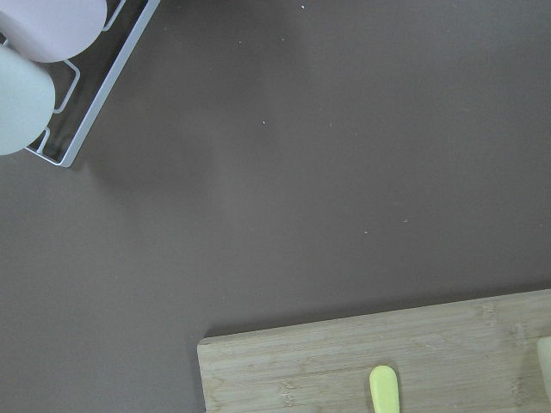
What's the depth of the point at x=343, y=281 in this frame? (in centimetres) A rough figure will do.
Depth: 35 centimetres.
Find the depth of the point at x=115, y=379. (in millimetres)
It's about 358 millimetres away.
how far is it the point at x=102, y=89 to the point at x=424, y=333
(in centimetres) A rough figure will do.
Best guess: 35 centimetres.
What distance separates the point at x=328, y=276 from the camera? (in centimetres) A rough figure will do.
35 centimetres, roughly.
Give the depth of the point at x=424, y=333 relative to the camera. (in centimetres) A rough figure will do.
Somewhere near 33 centimetres.
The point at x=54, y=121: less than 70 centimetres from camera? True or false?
true
